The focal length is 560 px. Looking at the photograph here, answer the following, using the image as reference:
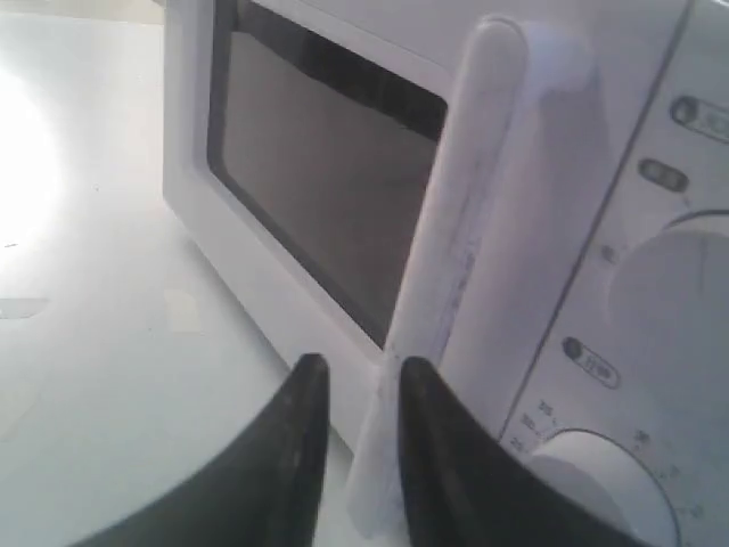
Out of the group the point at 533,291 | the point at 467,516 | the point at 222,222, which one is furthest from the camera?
the point at 222,222

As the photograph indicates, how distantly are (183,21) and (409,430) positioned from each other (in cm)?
35.3

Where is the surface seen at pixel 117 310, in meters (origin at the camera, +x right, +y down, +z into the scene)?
(-0.157, 0.038, 0.361)

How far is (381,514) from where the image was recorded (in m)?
0.23

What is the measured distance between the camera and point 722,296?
125 mm

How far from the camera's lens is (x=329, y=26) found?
0.834ft

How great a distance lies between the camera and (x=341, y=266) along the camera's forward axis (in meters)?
0.28

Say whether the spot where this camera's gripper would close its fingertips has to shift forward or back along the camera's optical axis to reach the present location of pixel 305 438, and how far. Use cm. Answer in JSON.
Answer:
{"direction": "back", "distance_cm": 3.8}

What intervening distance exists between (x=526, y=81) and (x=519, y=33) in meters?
0.01

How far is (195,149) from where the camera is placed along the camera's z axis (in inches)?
15.84

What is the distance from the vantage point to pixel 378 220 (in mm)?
251

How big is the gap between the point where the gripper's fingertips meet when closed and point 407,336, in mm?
67

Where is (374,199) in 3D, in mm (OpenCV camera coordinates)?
(5, -23, 252)

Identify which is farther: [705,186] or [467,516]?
[705,186]

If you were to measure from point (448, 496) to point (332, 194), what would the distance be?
219 mm

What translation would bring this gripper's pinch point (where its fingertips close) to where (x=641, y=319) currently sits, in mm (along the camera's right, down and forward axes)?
(70, -15, 21)

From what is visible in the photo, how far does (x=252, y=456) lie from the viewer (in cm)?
7.7

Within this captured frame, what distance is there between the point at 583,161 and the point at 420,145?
79 mm

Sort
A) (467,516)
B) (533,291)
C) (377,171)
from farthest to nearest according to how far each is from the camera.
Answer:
(377,171) → (533,291) → (467,516)

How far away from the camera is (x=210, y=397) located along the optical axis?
31.5 centimetres

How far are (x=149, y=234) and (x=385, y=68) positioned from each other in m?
0.29

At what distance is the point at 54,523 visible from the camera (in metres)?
0.24

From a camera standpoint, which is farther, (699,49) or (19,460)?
(19,460)

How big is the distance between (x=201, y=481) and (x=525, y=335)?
13.1 cm

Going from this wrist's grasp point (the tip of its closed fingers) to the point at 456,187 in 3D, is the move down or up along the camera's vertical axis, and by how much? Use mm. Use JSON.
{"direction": "up", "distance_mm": 50}

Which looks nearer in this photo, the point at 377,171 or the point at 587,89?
the point at 587,89

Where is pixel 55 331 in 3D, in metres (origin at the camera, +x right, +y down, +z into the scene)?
(-0.181, 0.047, 0.334)
